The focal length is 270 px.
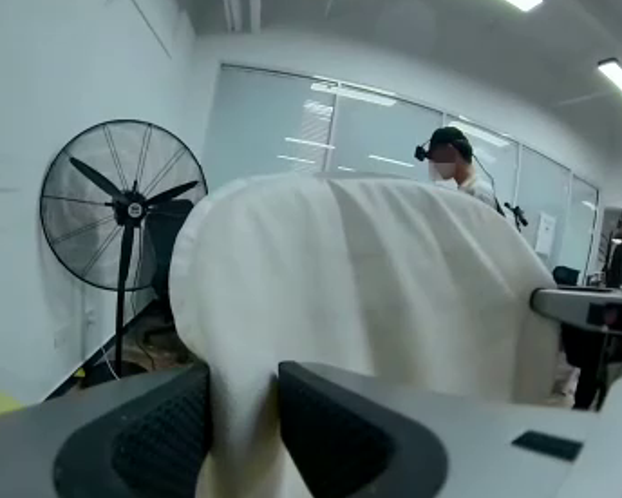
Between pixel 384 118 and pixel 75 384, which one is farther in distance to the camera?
pixel 384 118

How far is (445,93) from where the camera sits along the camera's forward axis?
2.580 meters

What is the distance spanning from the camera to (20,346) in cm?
69.1

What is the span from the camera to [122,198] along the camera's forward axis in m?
0.996

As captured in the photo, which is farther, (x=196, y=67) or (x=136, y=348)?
(x=196, y=67)

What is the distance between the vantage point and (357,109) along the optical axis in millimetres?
2455

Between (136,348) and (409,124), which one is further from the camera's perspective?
(409,124)

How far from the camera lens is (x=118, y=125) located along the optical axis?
0.905 meters

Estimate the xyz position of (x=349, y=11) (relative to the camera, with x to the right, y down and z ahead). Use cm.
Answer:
(52.2, -236.4, 226.2)

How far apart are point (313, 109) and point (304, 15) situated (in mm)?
1012

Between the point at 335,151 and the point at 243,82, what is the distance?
108.6 centimetres

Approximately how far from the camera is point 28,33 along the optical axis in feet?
1.393

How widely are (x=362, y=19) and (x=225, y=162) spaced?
6.730ft

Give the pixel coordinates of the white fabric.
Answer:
(339, 301)

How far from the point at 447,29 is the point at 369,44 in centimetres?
102.8

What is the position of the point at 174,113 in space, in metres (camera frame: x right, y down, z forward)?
(-1.113, -1.157, 1.937)

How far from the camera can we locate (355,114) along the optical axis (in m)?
2.461

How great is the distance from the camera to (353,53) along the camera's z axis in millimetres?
2347
